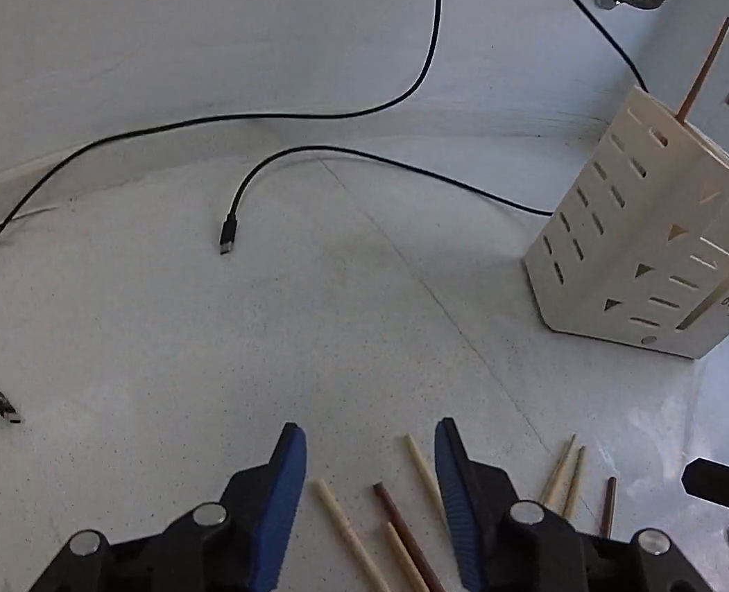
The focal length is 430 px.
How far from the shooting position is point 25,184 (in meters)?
0.223

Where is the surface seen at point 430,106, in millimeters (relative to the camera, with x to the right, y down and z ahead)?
(66, -196, 404)

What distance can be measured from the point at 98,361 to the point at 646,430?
357 mm

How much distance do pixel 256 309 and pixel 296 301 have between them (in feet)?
0.080

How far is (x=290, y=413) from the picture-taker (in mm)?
202

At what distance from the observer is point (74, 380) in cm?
18.0

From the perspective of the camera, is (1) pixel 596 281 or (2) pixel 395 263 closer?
(1) pixel 596 281

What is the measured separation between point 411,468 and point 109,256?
0.722 ft

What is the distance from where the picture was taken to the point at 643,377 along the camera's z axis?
11.16 inches

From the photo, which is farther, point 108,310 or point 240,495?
point 108,310

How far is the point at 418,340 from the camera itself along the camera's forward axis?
9.87 inches

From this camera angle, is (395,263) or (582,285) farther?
(395,263)

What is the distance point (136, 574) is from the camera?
60mm

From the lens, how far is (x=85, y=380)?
0.182 meters

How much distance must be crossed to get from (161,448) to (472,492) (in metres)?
0.152

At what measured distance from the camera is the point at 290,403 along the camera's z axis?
206 mm

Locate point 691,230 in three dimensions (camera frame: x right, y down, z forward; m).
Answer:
(0.197, -0.045, 0.201)

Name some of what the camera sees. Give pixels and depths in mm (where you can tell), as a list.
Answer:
- brown chopstick (704, 69)
- holder (649, 242): 213 mm
- loose chopsticks (415, 568): 161 mm
- counter (170, 353): 206 mm
